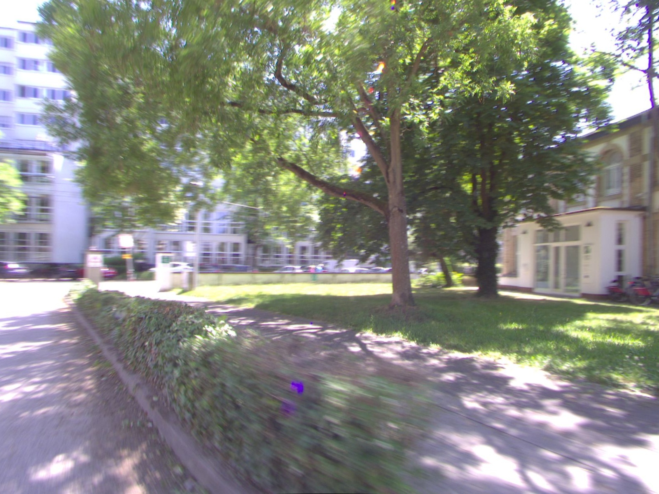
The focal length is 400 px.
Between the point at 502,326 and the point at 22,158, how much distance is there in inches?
1842

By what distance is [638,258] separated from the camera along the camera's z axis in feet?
57.2

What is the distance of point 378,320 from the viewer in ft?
28.6

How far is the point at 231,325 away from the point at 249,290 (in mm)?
9755

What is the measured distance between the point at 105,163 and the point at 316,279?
1839 cm

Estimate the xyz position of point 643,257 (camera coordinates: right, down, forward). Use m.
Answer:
(13.35, 0.43, 17.40)

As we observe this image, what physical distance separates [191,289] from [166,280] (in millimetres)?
2451

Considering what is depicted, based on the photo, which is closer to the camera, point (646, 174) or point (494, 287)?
point (494, 287)

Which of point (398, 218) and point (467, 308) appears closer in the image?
point (398, 218)

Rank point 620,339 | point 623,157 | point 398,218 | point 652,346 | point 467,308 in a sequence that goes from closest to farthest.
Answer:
1. point 652,346
2. point 620,339
3. point 398,218
4. point 467,308
5. point 623,157

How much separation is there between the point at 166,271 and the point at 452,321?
48.8 feet

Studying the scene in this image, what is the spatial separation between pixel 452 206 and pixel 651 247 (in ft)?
32.1

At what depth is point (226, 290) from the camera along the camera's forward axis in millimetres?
18269

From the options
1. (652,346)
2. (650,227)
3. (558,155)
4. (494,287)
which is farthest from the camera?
(650,227)

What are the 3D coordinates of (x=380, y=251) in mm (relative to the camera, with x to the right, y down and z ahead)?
(1765, 152, 13944)

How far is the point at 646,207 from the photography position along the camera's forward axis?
17.4m

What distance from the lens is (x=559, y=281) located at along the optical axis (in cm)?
2230

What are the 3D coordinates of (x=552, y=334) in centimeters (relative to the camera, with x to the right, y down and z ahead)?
(408, 154, 745)

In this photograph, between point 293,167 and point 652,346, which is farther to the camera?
point 293,167

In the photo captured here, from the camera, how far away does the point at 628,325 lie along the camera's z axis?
8.70 metres

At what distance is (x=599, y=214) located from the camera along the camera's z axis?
17312mm

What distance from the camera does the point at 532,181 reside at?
13288mm

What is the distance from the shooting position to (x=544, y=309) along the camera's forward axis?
11.6 m
